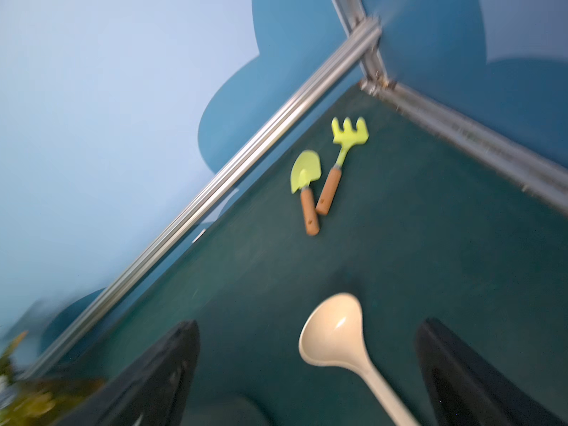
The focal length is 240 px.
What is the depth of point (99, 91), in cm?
38.4
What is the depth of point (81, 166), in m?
0.433
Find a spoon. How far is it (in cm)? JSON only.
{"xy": [331, 336], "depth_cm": 32.0}
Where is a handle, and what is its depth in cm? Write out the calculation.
Position in the image: (336, 172)
Opposite edges: (320, 214), (338, 165)
Size in pixels = sqrt((338 - 320)^2 + (214 - 165)^2) = 52 px
Real size ≈ 9.2 cm
Depth = focal length * real size / size in pixels = 240 * 9.2 / 52 = 42.5 cm
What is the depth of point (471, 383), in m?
0.067
